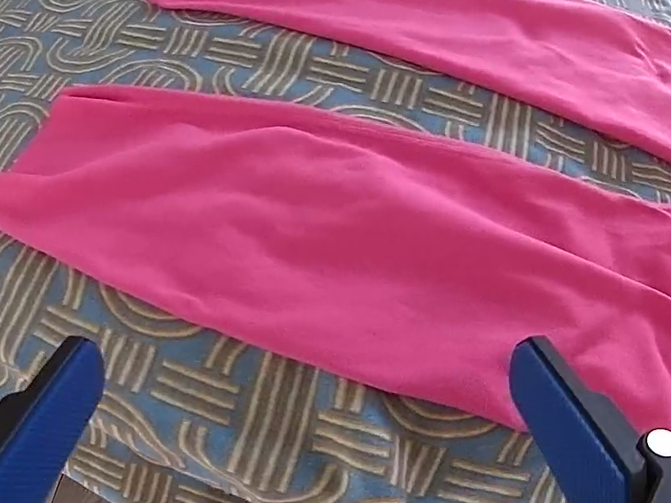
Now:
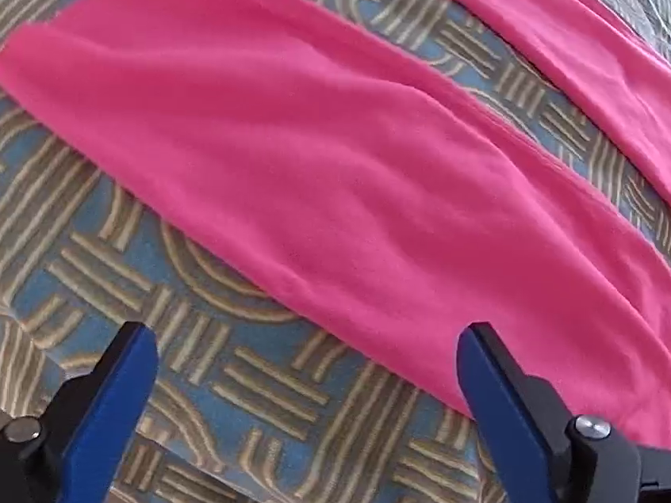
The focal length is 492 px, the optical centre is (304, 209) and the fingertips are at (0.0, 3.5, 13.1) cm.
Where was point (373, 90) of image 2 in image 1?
[240, 141]
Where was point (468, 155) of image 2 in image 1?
[329, 164]
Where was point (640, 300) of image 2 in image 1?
[568, 235]
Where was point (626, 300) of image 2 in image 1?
[540, 240]
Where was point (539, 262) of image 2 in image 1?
[420, 233]
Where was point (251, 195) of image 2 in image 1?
[156, 248]
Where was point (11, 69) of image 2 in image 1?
out of view
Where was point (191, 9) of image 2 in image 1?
[99, 129]
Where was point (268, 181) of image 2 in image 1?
[169, 234]
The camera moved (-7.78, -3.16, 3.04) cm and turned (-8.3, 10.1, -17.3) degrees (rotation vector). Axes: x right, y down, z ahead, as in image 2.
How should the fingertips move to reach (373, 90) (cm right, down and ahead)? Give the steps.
Same point in image 1: (240, 141)
Lens distortion: small
Without the rotation = (240, 141) rotated by (8.3, -10.1, 17.3) degrees = (183, 32)
Shift in x = 183 − 373 = -190 px
Pixels from centre = 183 − 304 = -121 px
Depth = (focal length × move right − pixels from centre × move ahead) / shift = (492 × (-7.78) − (-121) × 3.04) / (-190) = (-3827.76 − (-367.84)) / (-190) = -3459.92 / (-190) = 18.2 cm
Right of the camera = (x − centre x) × depth / focal length = (373 − 304) × 18.2 / 492 = 2.6 cm
Down from the camera = (y − centre y) × depth / focal length = (90 − 209) × 18.2 / 492 = -4.4 cm
Offset = (right, down, depth) − fingertips = (2.6, -4.4, 18.2) − (0.0, 3.5, 13.1) = (2.6, -7.9, 5.1) cm
Is that point where the fingertips would close? no
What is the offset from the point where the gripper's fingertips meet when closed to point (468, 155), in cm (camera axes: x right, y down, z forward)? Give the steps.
Same point in image 1: (329, 164)
Lens distortion: small
Without the rotation = (329, 164) rotated by (8.3, -10.1, 17.3) degrees = (266, 88)
Shift in x = 266 − 468 = -202 px
Pixels from centre = 266 − 304 = -38 px
Depth = (focal length × move right − pixels from centre × move ahead) / shift = (492 × (-7.78) − (-38) × 3.04) / (-202) = (-3827.76 − (-115.52)) / (-202) = -3712.24 / (-202) = 18.4 cm
Right of the camera ≈ 6.4 cm
Down from the camera ≈ -2.1 cm
Offset = (right, down, depth) − fingertips = (6.4, -2.1, 18.4) − (0.0, 3.5, 13.1) = (6.4, -5.6, 5.3) cm
Is that point where the fingertips would close? no
